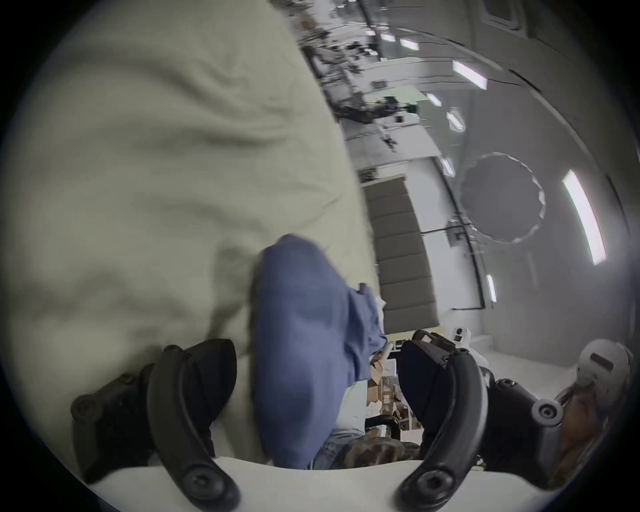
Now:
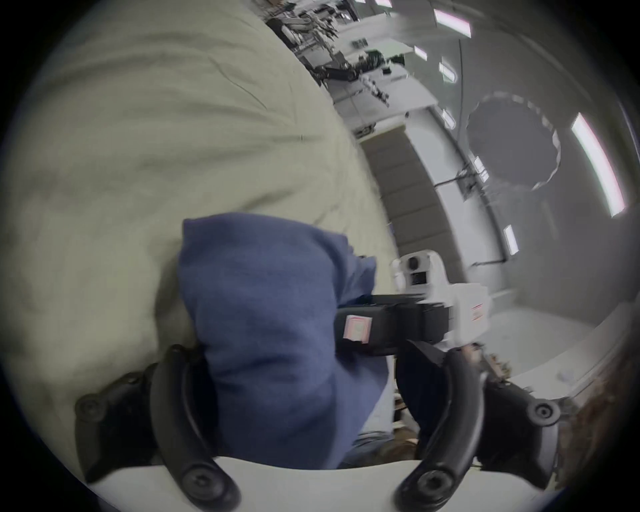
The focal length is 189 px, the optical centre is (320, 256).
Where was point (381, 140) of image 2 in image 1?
[382, 188]
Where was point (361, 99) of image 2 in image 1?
[371, 141]
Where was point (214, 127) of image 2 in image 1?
[306, 203]
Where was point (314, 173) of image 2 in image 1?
[338, 228]
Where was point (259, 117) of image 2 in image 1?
[318, 189]
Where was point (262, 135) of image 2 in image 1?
[320, 205]
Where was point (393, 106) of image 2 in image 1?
[398, 153]
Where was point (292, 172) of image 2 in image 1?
[330, 229]
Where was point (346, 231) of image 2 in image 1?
[350, 269]
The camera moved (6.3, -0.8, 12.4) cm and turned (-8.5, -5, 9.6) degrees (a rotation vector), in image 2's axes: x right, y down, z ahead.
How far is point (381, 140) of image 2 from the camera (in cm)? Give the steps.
In image 1: (382, 188)
Lens distortion: too large to triangulate
Depth by eye ≈ 109.7 cm
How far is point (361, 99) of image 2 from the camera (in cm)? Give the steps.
In image 1: (371, 141)
Lens distortion: too large to triangulate
Depth by eye ≈ 245.3 cm
